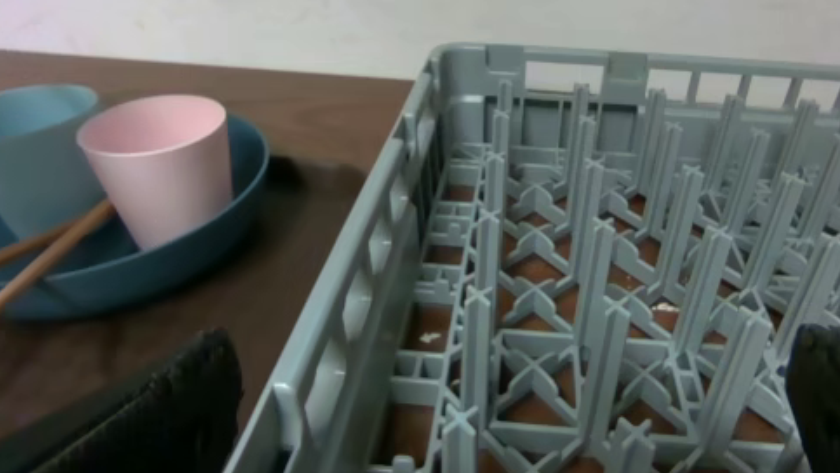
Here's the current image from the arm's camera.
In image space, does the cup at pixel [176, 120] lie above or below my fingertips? The cup at pixel [176, 120] appears above the fingertips in the image.
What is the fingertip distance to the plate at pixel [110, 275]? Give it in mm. The distance separating the plate at pixel [110, 275] from the fingertips is 274 mm.
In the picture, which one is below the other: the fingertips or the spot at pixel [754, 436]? The spot at pixel [754, 436] appears below the fingertips in the picture.
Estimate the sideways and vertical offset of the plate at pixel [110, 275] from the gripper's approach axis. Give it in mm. The in-plane displacement from the gripper axis to the plate at pixel [110, 275] amounts to 199 mm to the left and 96 mm down.
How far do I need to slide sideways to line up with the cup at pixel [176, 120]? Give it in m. Measured left/right from the fingertips, the cup at pixel [176, 120] sits 0.206 m to the left.
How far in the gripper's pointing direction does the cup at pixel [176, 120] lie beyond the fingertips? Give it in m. Looking down the gripper's axis, the fingertips are behind the cup at pixel [176, 120] by 0.261 m.
